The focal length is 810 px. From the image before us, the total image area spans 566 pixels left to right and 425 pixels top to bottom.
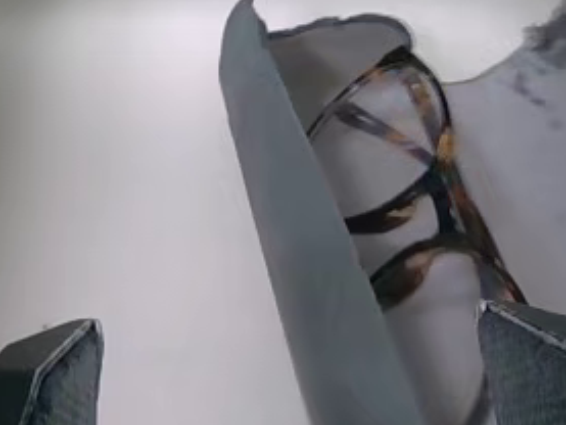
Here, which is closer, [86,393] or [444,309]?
[86,393]

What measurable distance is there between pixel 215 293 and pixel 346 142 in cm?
5.8

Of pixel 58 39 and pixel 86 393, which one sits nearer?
pixel 86 393

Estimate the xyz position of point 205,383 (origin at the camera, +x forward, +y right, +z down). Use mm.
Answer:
(182, -18, 39)

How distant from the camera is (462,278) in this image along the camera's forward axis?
0.197 m

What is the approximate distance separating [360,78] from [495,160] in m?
0.044

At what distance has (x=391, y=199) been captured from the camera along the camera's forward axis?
214 mm

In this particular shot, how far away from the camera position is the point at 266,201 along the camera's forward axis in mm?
206

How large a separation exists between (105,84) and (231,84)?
1.79 inches

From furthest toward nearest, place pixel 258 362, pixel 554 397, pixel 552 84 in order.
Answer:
pixel 552 84, pixel 258 362, pixel 554 397

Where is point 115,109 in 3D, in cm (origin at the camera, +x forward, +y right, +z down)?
(24.7, -5.1, -3.1)

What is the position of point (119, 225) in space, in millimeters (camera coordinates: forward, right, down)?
(216, -44, 4)

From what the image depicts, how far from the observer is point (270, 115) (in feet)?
0.697

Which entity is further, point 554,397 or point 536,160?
point 536,160

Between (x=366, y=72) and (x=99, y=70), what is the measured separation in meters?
0.084

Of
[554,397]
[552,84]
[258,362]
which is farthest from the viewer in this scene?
[552,84]

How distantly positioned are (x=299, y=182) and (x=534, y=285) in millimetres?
64

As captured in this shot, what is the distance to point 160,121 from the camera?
0.242 metres

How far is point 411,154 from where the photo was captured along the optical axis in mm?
223

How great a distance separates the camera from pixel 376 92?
9.33 inches

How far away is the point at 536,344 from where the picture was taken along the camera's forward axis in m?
0.089

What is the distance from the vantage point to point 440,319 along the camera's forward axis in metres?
0.189

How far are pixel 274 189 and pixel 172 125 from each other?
54 millimetres
